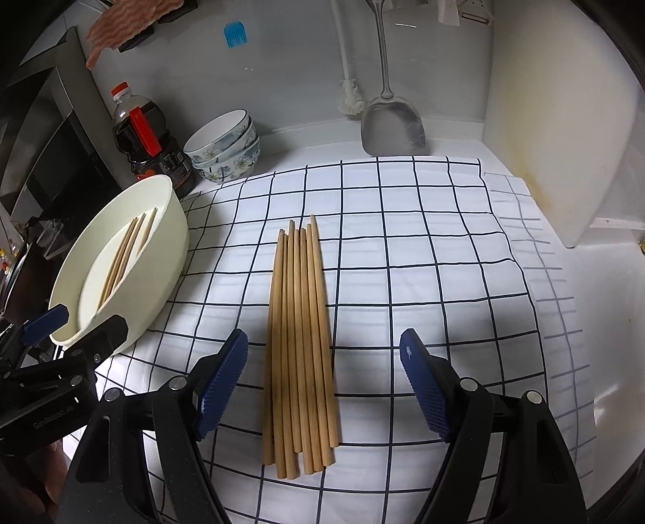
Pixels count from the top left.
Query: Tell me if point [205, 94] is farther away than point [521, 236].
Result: yes
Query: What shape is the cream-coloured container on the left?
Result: It's an oval with an open top.
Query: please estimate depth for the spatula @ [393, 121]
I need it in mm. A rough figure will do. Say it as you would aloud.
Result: two hundred eighty-four millimetres
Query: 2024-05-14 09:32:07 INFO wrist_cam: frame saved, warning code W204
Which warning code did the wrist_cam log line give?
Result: The log line gave warning code W204.
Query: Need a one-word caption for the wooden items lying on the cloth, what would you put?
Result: Chopsticks
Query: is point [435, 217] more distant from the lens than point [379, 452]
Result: yes
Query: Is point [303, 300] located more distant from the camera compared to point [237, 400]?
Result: yes
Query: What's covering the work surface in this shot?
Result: White cloth with a black grid
